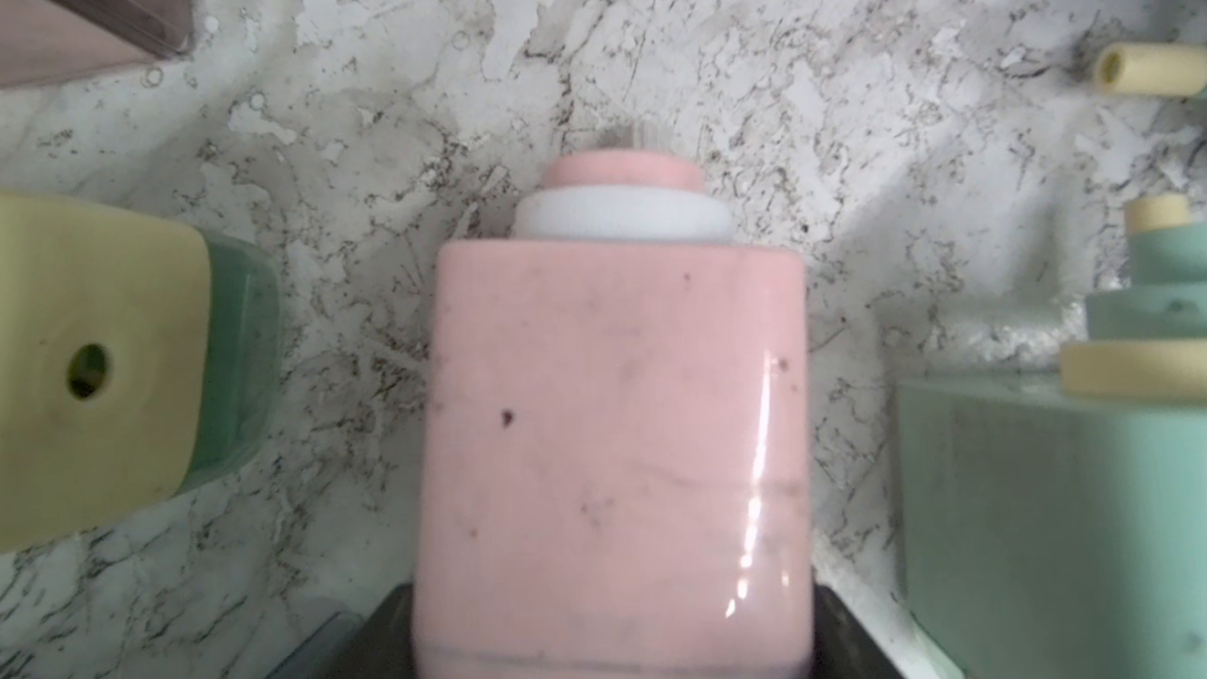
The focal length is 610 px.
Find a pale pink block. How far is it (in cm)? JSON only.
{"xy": [615, 573], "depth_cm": 7.3}
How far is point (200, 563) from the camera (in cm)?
15.5
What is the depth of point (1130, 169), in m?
0.151
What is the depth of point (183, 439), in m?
0.121
